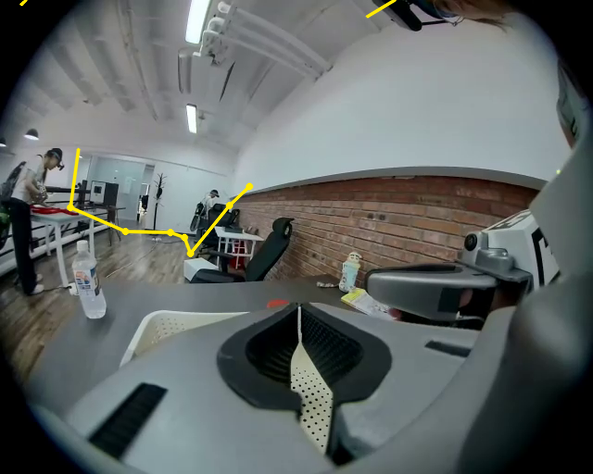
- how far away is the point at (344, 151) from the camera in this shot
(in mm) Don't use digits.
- Seven hundred eighty-nine millimetres.
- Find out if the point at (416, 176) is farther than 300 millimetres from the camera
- Yep.
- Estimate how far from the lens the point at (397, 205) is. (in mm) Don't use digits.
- Six hundred forty-five millimetres.
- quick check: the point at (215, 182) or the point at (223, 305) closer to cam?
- The point at (223, 305).
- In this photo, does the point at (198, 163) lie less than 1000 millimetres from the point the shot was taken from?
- Nope.
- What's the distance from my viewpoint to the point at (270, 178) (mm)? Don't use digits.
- One thousand six hundred thirty-seven millimetres.
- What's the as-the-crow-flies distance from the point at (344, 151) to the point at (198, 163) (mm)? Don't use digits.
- Four thousand five hundred twenty-two millimetres.
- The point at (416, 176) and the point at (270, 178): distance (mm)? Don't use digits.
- One thousand four hundred ninety-one millimetres.
